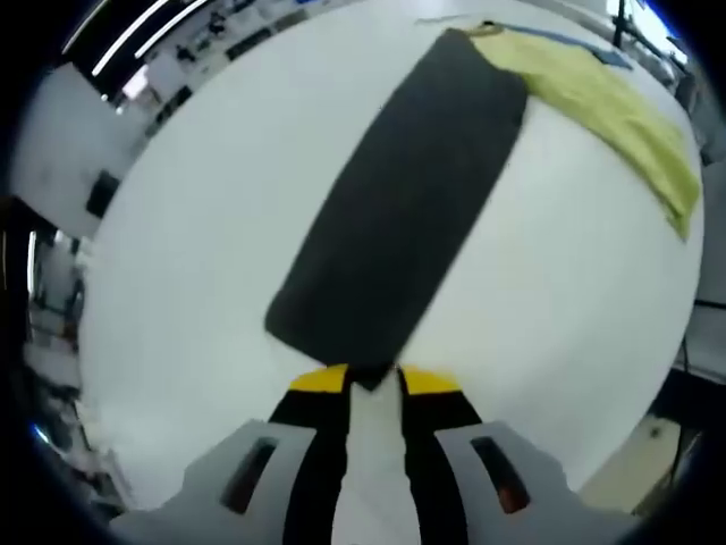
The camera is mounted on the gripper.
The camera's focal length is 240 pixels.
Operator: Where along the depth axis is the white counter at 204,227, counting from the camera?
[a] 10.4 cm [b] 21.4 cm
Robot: b
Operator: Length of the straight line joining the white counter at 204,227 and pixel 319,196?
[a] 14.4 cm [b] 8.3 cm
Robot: a
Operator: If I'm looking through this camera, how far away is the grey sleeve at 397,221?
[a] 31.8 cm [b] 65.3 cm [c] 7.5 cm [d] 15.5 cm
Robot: d
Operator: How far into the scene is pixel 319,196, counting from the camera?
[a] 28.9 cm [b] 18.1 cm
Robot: b
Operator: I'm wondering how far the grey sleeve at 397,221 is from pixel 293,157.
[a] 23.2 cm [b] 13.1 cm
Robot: b
